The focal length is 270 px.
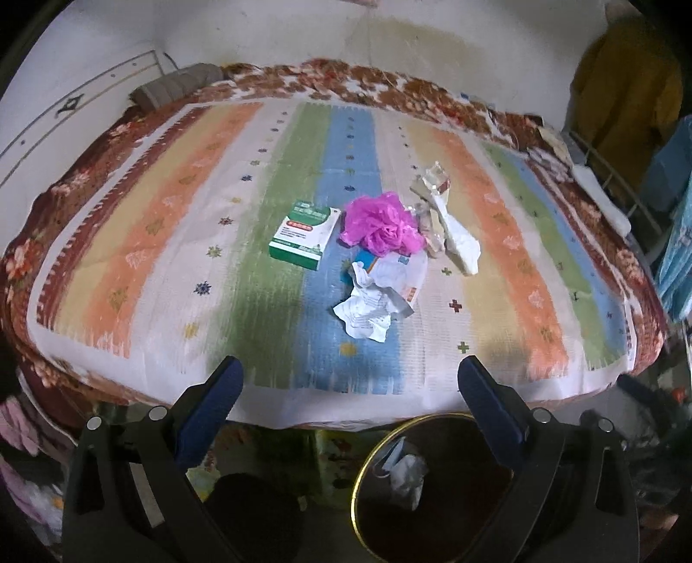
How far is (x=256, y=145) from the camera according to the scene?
513mm

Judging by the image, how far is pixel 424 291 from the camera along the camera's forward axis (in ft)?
1.149

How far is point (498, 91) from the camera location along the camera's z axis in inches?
34.36

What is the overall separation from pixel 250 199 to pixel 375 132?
419 millimetres

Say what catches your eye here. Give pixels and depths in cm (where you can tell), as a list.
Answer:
- white wrapper (458, 242): 37.2 cm
- metal rail (624, 183)
- striped cover (172, 242): 33.4 cm
- pink plastic bag (381, 225): 33.3 cm
- brown pillow (172, 87)

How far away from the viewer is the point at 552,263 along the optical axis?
0.457m

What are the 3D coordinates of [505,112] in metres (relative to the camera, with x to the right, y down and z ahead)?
(0.759, -0.851, 0.929)

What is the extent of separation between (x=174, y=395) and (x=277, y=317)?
0.549 feet

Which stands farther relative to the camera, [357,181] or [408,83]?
[408,83]

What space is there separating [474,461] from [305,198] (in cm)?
54.3

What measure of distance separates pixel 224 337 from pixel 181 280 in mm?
107

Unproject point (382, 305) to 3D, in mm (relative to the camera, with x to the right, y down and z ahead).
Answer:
(36, 21, 297)

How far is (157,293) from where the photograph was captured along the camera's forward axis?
0.286 meters

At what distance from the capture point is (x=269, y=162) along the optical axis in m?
0.479

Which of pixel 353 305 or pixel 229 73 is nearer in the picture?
pixel 353 305

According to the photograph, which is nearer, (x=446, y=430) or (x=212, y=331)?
(x=212, y=331)

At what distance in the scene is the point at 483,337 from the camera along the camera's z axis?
1.063 ft

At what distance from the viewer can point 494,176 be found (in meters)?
0.629
